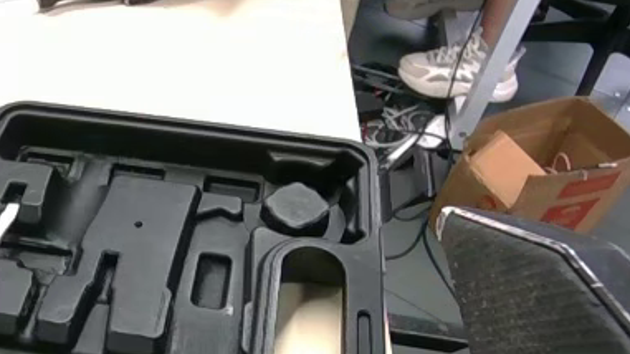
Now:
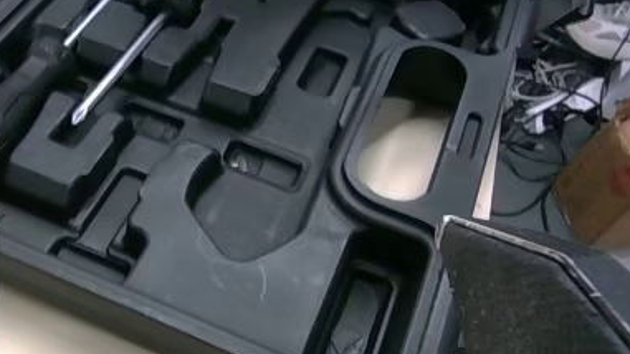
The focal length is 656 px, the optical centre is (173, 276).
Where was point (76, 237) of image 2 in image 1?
out of view
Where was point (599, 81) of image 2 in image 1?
[441, 118]
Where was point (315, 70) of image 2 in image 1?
[203, 276]
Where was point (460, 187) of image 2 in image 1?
out of view
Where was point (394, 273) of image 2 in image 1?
out of view
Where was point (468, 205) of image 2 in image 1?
out of view
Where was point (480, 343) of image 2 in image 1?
on the gripper
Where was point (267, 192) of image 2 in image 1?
out of view
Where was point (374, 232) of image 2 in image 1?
out of view
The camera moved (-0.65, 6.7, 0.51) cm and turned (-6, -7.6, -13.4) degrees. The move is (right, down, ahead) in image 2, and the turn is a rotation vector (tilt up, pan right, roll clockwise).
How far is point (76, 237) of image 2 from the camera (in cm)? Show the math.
Match in image 1: out of view, so can't triangulate
Depth by eye ≈ 22.4 cm
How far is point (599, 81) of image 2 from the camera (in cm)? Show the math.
Match in image 1: (441, 118)
Lens distortion: too large to triangulate
Depth by eye ≈ 129.7 cm
